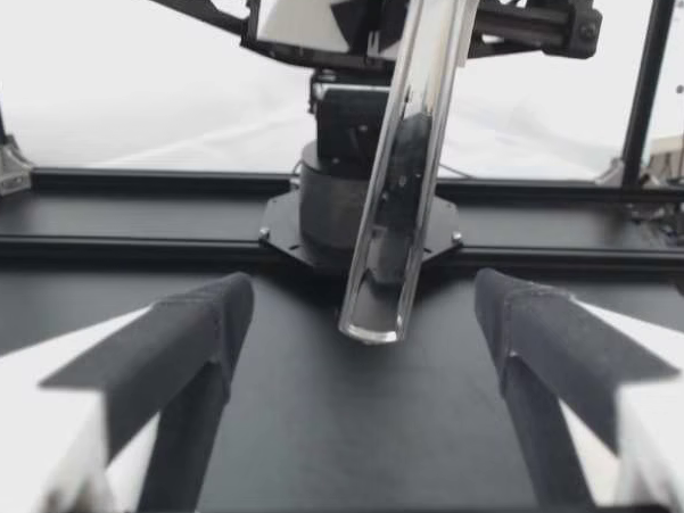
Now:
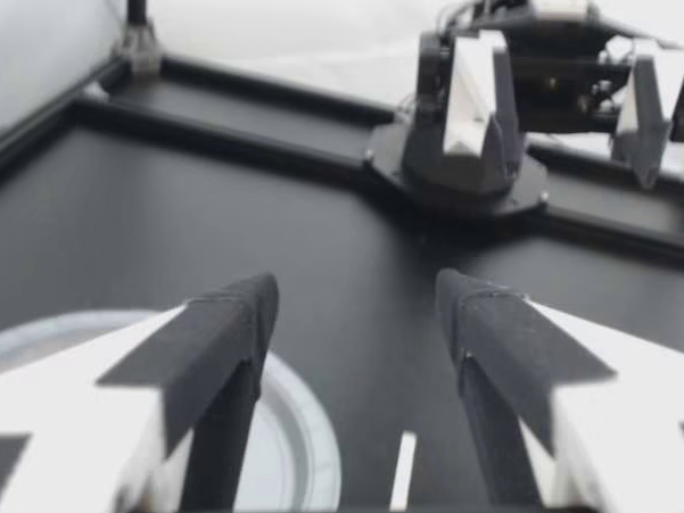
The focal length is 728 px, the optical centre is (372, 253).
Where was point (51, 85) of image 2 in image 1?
out of view
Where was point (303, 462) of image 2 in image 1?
out of view
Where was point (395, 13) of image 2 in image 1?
[274, 77]
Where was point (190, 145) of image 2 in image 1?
[68, 263]
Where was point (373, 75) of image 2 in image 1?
[265, 145]
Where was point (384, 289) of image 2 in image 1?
[298, 380]
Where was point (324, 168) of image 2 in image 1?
[219, 257]
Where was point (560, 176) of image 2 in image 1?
[470, 211]
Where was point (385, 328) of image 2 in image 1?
[304, 426]
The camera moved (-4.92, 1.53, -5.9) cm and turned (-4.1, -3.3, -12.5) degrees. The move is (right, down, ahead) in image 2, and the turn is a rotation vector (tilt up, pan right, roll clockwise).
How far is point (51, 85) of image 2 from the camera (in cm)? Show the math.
Match in image 1: out of view, so can't triangulate
Depth ≈ 77.6 cm
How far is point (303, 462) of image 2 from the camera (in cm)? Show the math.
Match in image 1: out of view, so can't triangulate
Depth ≈ 44.3 cm
